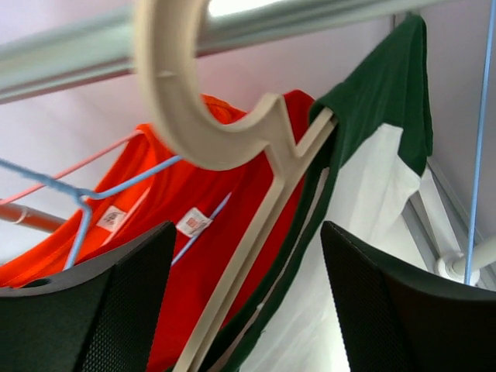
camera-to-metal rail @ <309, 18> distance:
78 mm.
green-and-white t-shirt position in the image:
<387, 93>
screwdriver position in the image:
Not found.
